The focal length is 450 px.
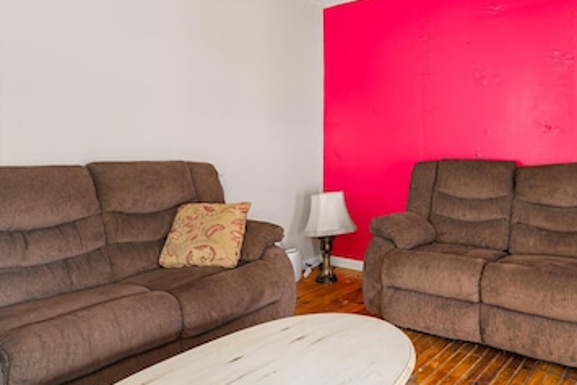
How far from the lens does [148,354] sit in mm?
2075

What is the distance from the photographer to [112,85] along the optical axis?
2863mm

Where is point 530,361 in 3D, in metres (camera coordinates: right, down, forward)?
(1.26, 0.88, 2.23)

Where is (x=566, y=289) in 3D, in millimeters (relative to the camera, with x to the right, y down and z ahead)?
(1337, 472, 2004)

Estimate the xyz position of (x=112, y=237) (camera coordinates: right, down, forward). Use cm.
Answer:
(-88, 22, 257)

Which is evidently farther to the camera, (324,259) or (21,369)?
(324,259)

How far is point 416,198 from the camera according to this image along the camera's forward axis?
3132 mm

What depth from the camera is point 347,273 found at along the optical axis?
13.0 feet

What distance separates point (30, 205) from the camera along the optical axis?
2.30m

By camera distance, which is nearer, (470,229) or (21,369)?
(21,369)

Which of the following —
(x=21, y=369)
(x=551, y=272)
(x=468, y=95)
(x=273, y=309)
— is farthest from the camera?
(x=468, y=95)

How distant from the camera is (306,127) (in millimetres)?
4045

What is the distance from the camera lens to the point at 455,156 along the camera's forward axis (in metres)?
3.28

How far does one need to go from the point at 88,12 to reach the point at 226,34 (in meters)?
0.95

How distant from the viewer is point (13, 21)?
8.13ft

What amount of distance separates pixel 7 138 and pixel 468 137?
2.84 metres

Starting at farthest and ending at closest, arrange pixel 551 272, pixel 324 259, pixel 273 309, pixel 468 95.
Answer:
pixel 324 259
pixel 468 95
pixel 273 309
pixel 551 272

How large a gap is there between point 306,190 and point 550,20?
242 cm

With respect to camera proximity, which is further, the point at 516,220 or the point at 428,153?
the point at 428,153

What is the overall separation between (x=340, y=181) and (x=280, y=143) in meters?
0.69

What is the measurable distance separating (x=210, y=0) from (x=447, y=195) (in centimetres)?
221

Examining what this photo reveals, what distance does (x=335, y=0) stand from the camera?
3.87m

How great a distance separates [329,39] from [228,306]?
2.74 meters
